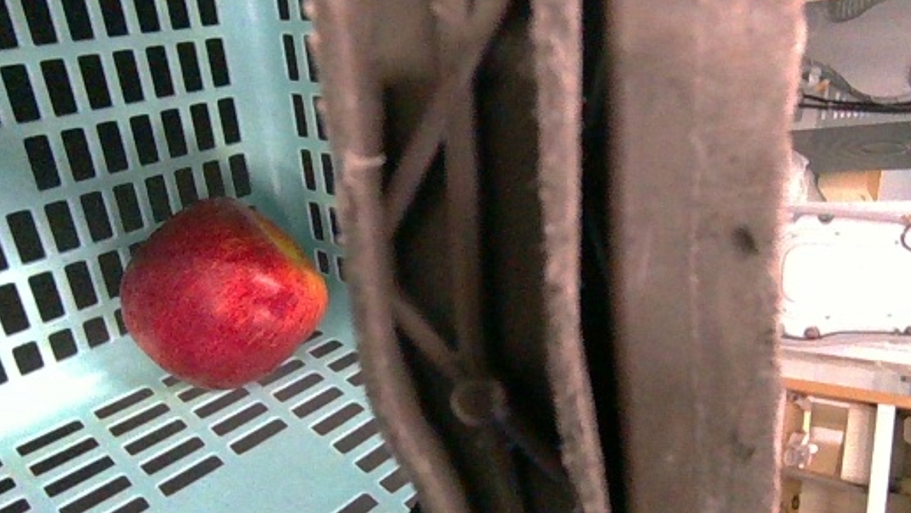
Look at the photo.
the apple width across	68 millimeters.
the apple z-depth	260 millimeters.
